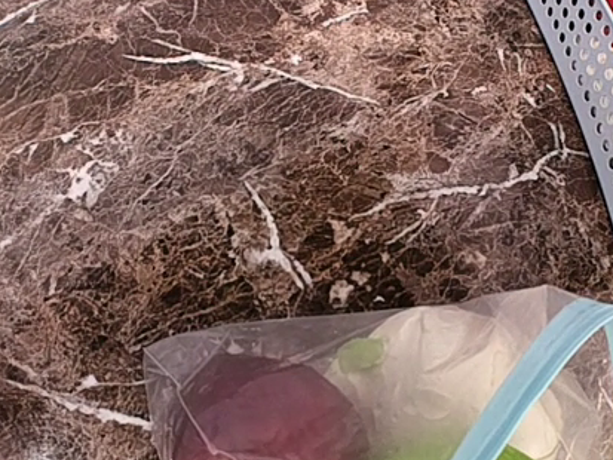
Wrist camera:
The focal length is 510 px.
<question>Who is nearer to the camera, the spot at pixel column 69, row 242 or the spot at pixel column 297, row 104?</question>
<answer>spot at pixel column 69, row 242</answer>
<question>Compared with the spot at pixel column 327, row 66, is the spot at pixel column 169, row 169 farther from the camera?</question>
<answer>no</answer>
<question>How far from the camera would you say the spot at pixel column 573, row 119 is in millimeters? Digits only.</question>
<answer>367</answer>
<question>Guess how far the spot at pixel column 371, row 278 is from the lens. I need it in millimeters. Digits only.</question>
<answer>286</answer>
<question>Tell me how far into the scene the spot at pixel column 318, row 215 sits, measured from the camera. I need it in millimeters. Digits only.</question>
<answer>294</answer>
